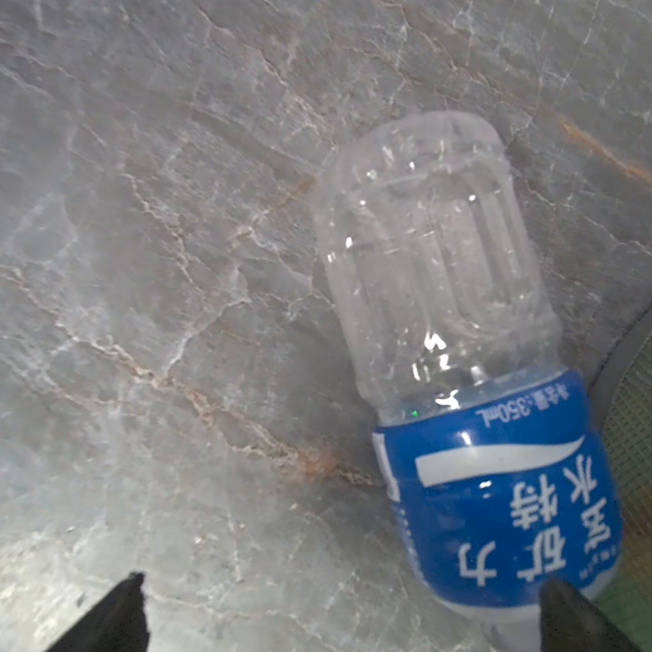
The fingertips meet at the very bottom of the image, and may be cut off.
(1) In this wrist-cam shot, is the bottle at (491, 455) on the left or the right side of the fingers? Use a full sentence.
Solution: In the photo, the bottle is found to the right of the gripper.
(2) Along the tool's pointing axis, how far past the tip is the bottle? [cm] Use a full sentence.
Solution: Measured along the approach axis, the fingertips are short of the bottle by 2.8 cm.
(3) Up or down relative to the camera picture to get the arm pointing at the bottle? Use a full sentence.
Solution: Pointing the TCP at the bottle means moving it in the image up.
